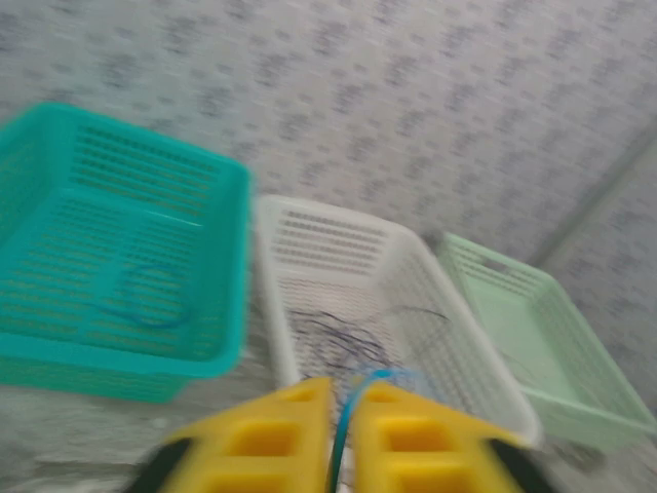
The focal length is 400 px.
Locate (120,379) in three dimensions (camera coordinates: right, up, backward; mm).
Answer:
(-166, -103, -312)

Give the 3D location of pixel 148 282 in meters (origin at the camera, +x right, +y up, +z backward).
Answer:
(-0.212, -0.041, -0.459)

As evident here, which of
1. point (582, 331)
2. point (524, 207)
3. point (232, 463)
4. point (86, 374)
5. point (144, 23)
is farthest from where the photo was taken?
point (524, 207)

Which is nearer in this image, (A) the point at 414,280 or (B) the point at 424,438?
(B) the point at 424,438

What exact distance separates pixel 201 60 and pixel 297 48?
0.402 feet

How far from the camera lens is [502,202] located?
804mm

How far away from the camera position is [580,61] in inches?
25.26

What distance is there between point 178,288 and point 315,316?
176mm

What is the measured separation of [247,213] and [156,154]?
0.539 ft

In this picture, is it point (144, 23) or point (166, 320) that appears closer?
point (166, 320)

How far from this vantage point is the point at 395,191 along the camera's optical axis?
0.716 metres

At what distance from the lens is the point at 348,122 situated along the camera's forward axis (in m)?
0.609

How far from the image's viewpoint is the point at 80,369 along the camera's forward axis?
0.969 ft

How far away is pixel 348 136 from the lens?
62.3 centimetres

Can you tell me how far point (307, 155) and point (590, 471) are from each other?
0.595 meters

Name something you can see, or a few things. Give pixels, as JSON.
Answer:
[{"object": "blue cable", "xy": [339, 441]}]

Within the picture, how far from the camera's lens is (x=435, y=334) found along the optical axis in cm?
52.6

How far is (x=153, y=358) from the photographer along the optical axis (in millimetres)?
281
